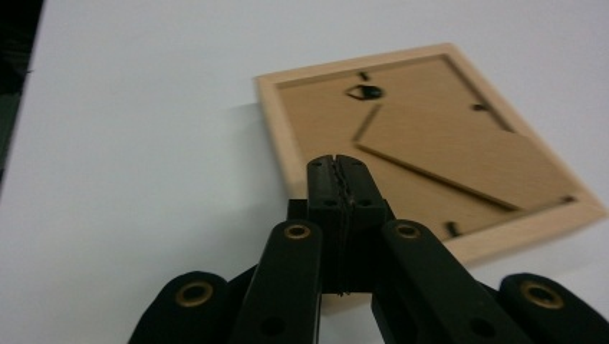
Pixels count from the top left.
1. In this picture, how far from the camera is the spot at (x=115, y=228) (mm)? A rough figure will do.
about 143 mm
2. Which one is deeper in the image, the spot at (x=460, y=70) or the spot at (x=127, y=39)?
the spot at (x=127, y=39)
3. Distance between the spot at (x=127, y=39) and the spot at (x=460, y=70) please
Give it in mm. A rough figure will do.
about 224 mm
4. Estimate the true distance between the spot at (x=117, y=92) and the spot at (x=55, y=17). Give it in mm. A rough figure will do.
about 108 mm
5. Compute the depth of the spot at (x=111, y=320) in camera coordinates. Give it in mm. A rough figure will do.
about 121 mm
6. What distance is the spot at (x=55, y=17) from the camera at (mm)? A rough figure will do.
about 235 mm
